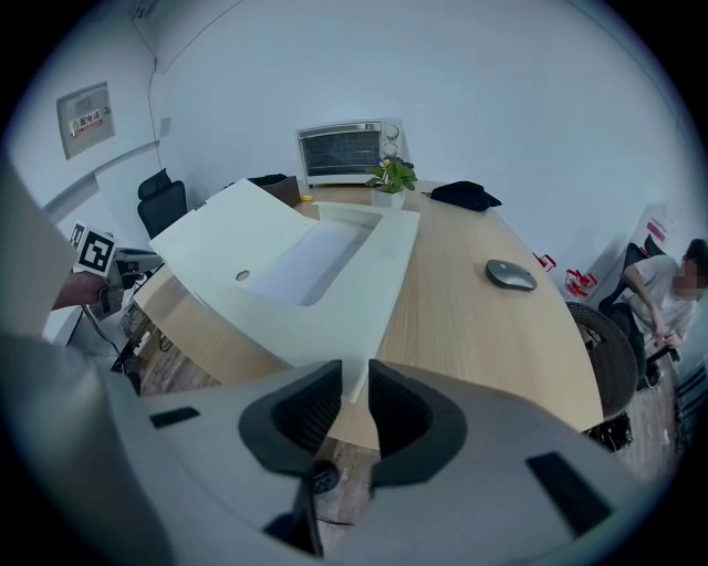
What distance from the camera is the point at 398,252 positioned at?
0.193m

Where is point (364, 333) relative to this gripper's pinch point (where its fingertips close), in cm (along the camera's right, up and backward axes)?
(1.6, 0.9, -2.6)

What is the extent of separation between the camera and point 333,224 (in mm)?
379

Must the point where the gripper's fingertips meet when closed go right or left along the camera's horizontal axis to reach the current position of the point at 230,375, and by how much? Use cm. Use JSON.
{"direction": "left", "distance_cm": 13.5}

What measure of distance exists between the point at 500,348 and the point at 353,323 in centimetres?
18.5

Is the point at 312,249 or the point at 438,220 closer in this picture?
the point at 312,249

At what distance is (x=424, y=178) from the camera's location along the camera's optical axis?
2.446 feet

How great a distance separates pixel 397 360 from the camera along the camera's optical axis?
0.525 ft

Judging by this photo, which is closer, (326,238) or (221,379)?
(221,379)

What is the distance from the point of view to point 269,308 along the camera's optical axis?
0.146 metres

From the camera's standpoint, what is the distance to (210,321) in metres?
0.206

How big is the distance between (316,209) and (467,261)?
42.8 cm

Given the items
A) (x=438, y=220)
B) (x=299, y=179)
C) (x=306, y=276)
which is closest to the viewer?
(x=306, y=276)

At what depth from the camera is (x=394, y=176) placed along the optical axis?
327 millimetres

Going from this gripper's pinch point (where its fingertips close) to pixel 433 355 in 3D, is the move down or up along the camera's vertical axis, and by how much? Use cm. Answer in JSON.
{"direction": "down", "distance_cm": 2.9}

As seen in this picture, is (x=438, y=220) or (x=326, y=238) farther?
(x=438, y=220)

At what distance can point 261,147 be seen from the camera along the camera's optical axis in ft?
2.601

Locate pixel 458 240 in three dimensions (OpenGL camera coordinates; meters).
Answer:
(0.234, 0.088, -0.327)

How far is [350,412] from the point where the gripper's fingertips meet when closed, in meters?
0.071

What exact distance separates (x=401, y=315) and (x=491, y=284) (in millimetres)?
175

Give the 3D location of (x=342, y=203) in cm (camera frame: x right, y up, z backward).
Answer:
(-2.4, 17.3, -35.7)

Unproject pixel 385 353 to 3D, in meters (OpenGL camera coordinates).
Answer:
(0.035, -0.078, -0.167)

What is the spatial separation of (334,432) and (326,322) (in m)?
0.101

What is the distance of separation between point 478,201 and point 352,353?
63.4cm

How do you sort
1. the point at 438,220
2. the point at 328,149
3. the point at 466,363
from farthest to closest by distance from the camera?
the point at 328,149 → the point at 438,220 → the point at 466,363

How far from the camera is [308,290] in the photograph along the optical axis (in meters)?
0.239

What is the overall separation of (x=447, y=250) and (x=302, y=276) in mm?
275
